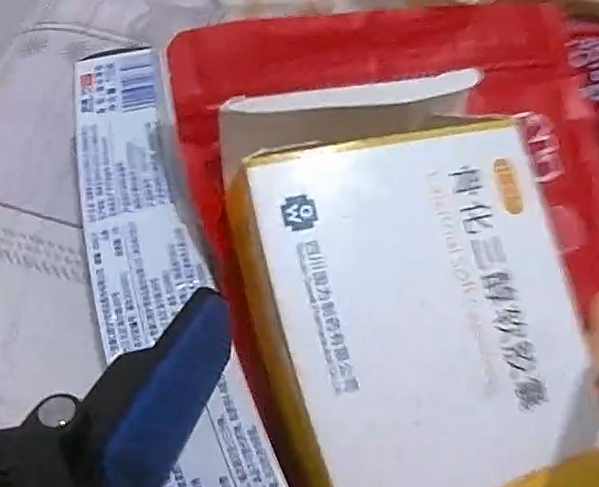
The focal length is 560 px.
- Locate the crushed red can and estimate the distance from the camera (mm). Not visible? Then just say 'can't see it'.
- can't see it
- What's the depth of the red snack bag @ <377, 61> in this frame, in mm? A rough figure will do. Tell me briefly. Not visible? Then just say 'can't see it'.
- Depth: 146 mm.
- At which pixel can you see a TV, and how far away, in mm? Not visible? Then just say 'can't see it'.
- can't see it
